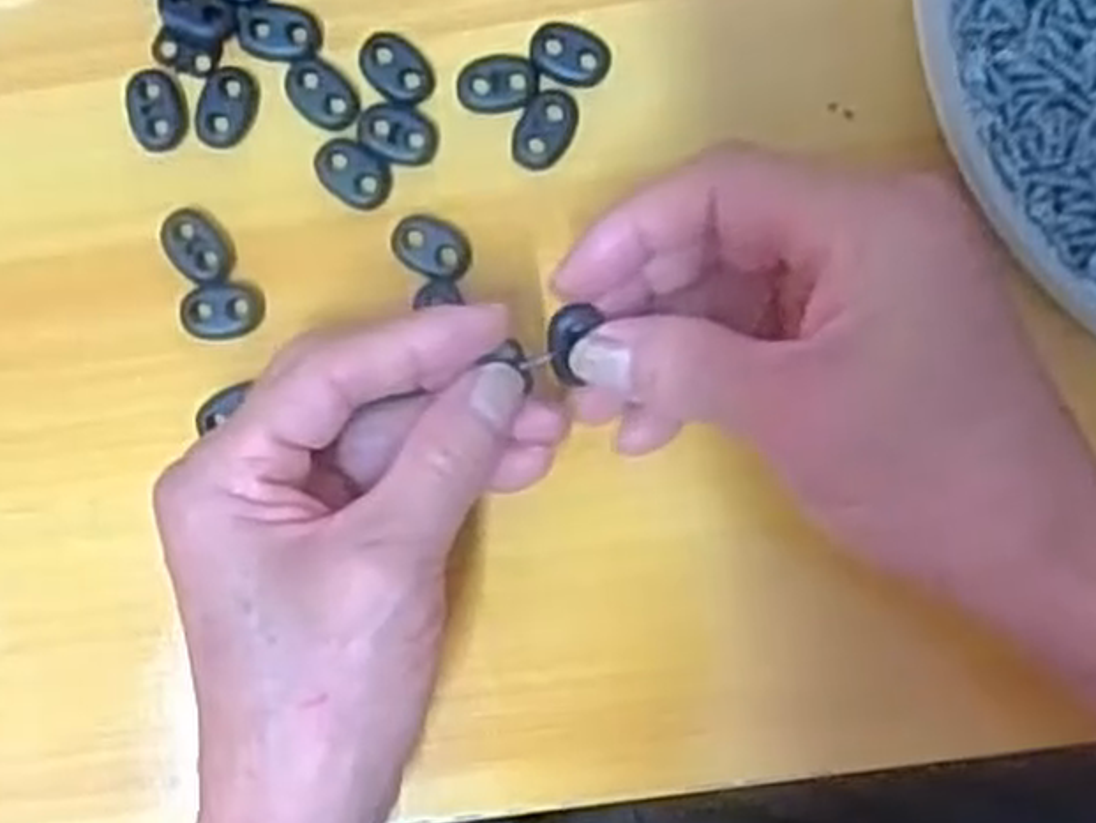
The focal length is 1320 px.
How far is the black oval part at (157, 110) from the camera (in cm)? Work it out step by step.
Endpoints: (156, 67), (156, 153)
Real span ≈ 2.4 cm
Span in the image = 153 - 67 = 86 px
Depth = focal length × real span / span in the image = 1320 × 2.4 / 86 = 36.8 cm
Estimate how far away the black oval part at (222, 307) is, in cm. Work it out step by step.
Endpoints: (179, 311), (265, 311)
Real span ≈ 2.4 cm
Span in the image = 265 - 179 = 86 px
Depth = focal length × real span / span in the image = 1320 × 2.4 / 86 = 36.8 cm
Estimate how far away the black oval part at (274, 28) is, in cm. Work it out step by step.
Endpoints: (235, 32), (321, 31)
Real span ≈ 2.4 cm
Span in the image = √((321 - 235)² + (32 - 31)²) = 86 px
Depth = focal length × real span / span in the image = 1320 × 2.4 / 86 = 36.8 cm
